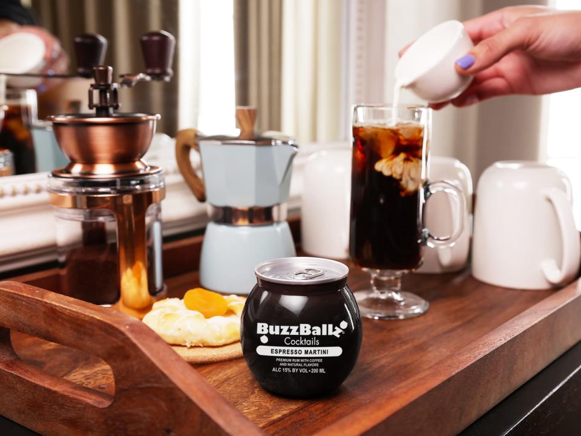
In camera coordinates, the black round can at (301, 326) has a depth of 23.9 inches.
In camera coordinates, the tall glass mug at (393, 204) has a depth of 30.5 inches.
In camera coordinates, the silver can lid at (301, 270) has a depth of 25.2 inches.
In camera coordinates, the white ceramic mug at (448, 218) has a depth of 35.1 inches.
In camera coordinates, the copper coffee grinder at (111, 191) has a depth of 28.5 inches.
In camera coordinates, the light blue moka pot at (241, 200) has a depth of 32.4 inches.
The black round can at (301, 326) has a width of 2.9 inches.
